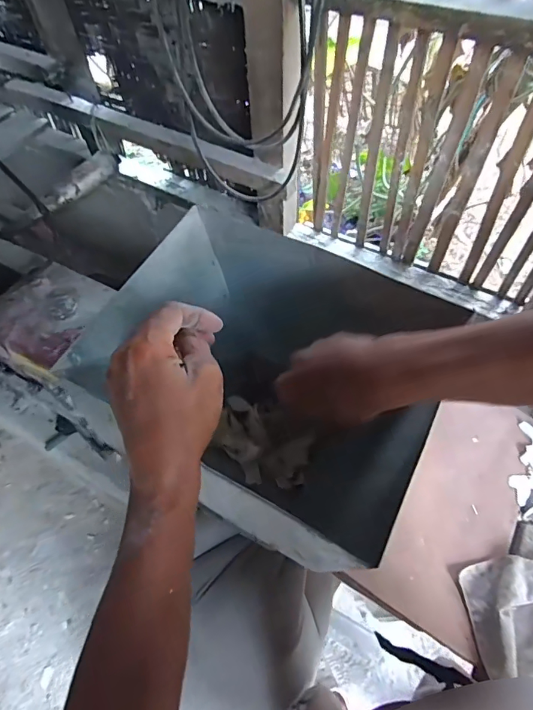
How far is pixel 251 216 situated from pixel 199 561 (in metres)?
0.977

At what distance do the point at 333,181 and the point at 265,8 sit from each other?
1.420 feet

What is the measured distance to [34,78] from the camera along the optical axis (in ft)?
3.904

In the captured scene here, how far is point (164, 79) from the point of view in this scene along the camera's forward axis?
3.678 feet

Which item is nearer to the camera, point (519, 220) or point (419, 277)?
point (519, 220)

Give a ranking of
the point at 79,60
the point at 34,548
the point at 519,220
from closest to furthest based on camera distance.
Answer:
the point at 519,220 → the point at 79,60 → the point at 34,548

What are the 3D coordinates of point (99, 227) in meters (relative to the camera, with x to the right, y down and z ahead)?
(-0.667, -0.511, 1.798)

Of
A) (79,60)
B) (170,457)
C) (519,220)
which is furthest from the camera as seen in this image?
(79,60)

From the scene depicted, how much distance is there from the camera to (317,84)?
0.985 metres

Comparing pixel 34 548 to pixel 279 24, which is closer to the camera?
pixel 279 24

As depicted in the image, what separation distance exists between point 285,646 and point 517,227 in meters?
1.007

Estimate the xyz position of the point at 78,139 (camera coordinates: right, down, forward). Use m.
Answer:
(-0.639, -0.730, 1.525)

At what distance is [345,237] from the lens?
1297 mm

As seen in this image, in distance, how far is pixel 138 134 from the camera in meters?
1.201

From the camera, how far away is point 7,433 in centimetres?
151.7

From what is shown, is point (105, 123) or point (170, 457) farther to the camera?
point (105, 123)

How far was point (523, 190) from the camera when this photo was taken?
1.000 m

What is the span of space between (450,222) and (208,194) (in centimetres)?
71.7

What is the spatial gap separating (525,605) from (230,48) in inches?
45.83

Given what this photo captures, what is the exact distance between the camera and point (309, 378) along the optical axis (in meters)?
0.344

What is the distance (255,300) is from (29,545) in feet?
4.181

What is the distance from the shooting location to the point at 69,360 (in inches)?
14.60

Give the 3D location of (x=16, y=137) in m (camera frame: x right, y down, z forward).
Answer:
(-0.847, -0.735, 1.523)
